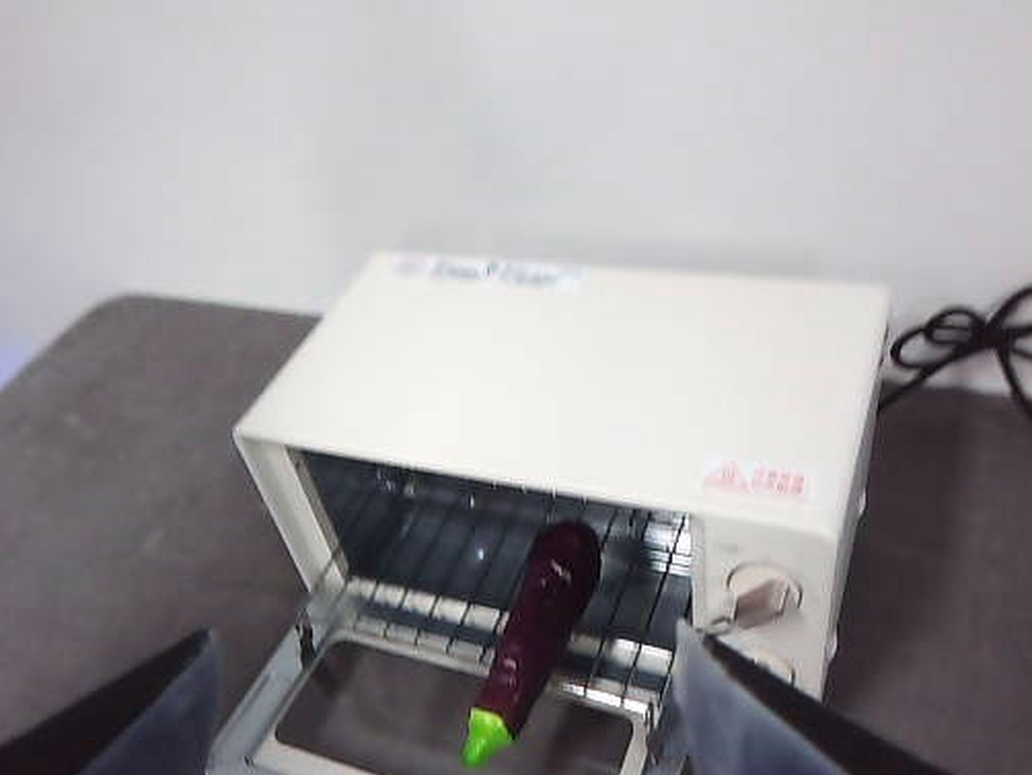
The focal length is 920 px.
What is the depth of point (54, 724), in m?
0.10
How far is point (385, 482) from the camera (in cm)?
72.6
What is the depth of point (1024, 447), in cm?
71.4
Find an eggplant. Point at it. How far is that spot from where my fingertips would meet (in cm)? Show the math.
Where the fingertips would meet: at (458, 652), depth ~ 13.4 cm
Eggplant: at (562, 568), depth ~ 55.8 cm
Forward = object depth - fingertip depth = 55.8 - 13.4 = 42.4 cm
Right of the fingertips ~ 6.2 cm
Down from the fingertips ~ 3.1 cm
Total distance = sqrt(forward**2 + right**2 + down**2) = sqrt(42.4**2 + 6.2**2 + 3.1**2) = 43.0 cm
